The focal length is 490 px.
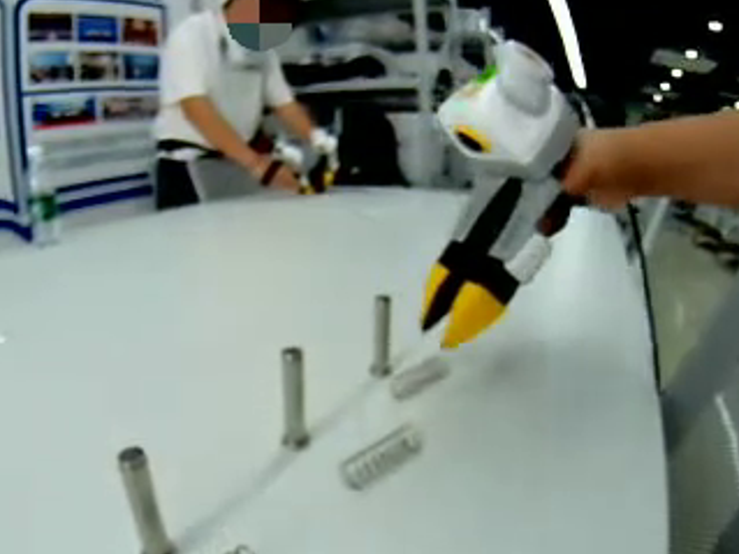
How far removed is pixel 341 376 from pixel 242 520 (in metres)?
0.157

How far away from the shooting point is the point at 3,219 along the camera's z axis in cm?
177.1

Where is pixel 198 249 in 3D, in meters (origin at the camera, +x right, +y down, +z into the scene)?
(-0.276, -0.050, 0.766)

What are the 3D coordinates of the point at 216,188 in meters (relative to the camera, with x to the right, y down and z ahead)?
(-0.476, -0.291, 1.503)

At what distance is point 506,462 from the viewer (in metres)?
0.259

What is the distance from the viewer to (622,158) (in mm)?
304

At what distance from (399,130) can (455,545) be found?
7.470ft

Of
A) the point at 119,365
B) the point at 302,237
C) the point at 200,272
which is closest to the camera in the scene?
the point at 119,365

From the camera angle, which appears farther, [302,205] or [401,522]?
[302,205]

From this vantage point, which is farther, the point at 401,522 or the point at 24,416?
the point at 24,416

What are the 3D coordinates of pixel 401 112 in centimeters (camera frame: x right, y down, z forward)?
(18.7, -82.9, 239.1)

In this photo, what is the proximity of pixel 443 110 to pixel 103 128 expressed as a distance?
242.5cm

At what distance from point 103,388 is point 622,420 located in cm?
37.7

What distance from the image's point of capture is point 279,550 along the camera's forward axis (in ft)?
0.614

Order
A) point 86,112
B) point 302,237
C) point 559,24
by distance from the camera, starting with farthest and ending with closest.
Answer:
point 559,24 → point 86,112 → point 302,237

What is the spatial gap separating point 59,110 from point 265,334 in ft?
7.334

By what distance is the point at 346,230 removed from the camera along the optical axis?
3.008 ft

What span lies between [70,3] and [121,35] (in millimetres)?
366

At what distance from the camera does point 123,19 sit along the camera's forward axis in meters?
2.168

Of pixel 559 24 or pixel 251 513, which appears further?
pixel 559 24

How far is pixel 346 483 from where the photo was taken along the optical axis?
23.6 centimetres

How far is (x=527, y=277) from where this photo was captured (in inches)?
12.08

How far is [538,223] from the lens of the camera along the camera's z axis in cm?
30.1
